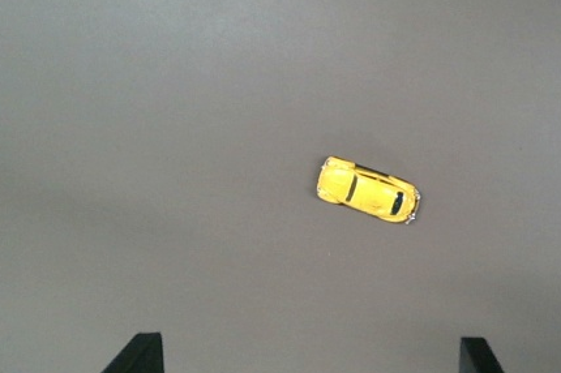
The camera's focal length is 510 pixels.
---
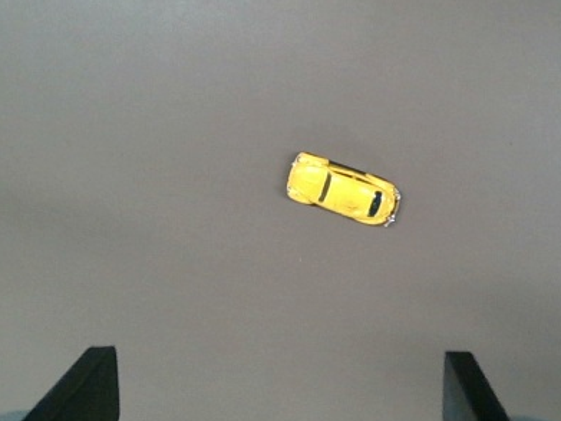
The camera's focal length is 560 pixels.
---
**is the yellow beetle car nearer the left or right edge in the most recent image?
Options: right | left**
right

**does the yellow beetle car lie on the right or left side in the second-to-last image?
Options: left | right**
right

